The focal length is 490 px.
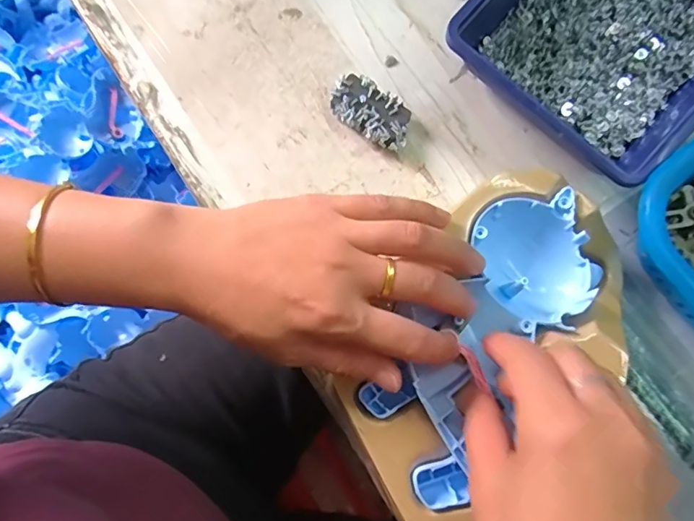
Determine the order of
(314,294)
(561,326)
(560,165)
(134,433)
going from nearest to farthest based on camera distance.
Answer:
(314,294) → (561,326) → (560,165) → (134,433)

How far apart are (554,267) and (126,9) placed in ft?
1.101

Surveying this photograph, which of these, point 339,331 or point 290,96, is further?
point 290,96

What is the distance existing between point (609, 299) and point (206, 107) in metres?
0.280

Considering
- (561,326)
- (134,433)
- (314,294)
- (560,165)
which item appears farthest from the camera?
(134,433)

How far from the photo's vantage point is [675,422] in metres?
0.300

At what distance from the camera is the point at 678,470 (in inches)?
11.46

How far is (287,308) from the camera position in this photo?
0.742 feet

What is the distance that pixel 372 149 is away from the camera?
0.331m

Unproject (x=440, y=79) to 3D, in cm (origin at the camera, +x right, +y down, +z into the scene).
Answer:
(6.5, -12.6, 34.4)

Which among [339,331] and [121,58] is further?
[121,58]

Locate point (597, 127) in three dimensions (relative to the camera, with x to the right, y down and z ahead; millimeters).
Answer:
(158, -84, 313)

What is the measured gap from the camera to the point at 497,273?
29.0 cm

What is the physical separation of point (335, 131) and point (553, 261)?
16.3 cm

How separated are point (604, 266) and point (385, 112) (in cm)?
16.3

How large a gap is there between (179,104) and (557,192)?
0.248 meters

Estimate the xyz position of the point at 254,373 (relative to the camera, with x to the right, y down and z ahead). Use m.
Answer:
(-0.074, 0.091, 0.395)

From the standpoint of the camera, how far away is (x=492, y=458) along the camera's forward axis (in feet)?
0.693

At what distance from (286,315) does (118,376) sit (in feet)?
0.824

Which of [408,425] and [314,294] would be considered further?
[408,425]

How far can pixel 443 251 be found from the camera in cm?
23.8

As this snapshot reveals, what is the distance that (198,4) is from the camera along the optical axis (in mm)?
345

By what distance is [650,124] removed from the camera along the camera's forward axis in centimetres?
30.8
